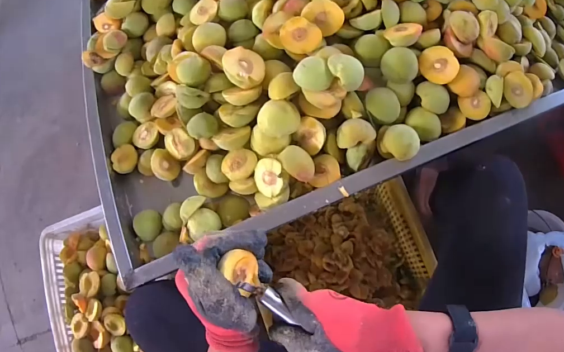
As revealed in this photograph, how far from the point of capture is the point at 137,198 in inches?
23.17

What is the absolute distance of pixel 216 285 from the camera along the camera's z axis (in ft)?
0.873

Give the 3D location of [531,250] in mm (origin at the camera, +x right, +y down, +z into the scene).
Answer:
(483, 125, 525)

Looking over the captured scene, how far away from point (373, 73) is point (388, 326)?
1.296 feet

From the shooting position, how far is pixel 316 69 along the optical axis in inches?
18.48

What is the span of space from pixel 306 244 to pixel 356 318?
52.6 cm

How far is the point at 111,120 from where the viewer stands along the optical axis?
2.098 ft

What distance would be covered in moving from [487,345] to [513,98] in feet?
1.393

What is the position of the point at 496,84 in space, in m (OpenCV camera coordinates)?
(0.339, -0.159, 0.462)

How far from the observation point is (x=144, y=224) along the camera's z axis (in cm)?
54.9

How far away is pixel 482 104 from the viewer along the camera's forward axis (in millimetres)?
488

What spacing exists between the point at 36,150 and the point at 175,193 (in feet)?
3.151

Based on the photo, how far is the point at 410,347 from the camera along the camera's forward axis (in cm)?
24.4

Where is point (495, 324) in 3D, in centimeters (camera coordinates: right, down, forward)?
(19.9, 13.1, 25.1)

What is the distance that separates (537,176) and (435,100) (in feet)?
2.766

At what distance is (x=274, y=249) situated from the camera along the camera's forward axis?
82.3 cm

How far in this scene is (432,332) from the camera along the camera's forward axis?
0.245 meters
